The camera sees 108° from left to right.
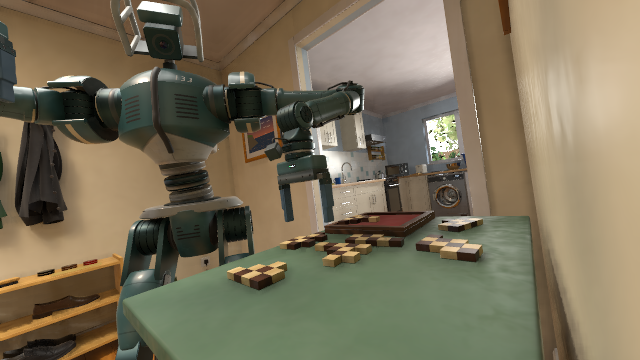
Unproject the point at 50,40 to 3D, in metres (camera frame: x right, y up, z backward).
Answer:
(-1.953, 1.011, -1.709)

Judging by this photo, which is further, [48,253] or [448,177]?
[448,177]

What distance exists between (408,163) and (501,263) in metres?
5.371

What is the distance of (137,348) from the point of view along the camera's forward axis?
59.1 cm

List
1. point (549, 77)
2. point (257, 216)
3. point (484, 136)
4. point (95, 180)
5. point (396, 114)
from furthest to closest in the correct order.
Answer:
point (396, 114) > point (257, 216) > point (95, 180) > point (484, 136) > point (549, 77)

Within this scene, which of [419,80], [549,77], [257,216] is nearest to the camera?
[549,77]

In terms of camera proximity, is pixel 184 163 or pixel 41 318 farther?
pixel 41 318

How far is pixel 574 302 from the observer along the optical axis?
15.9 cm

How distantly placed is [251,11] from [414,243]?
225.5 cm

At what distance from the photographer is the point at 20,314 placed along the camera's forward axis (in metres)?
1.478

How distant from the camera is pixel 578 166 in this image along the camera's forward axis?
0.086m

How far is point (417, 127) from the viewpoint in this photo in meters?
5.190

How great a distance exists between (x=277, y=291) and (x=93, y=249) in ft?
7.216

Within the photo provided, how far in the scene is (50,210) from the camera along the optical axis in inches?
60.81

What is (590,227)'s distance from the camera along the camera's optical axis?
0.269 ft

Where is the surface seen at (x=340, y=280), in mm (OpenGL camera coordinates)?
(29, -140, -330)

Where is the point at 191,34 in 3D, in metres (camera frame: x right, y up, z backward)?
(-1.161, 1.314, -2.130)

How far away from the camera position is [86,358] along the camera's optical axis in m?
1.523

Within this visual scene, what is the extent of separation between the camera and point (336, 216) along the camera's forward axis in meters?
3.046

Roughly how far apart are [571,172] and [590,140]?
0.048 metres

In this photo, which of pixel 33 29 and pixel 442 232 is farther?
pixel 33 29

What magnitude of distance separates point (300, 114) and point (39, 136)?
6.713ft

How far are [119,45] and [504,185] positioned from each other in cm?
296.0
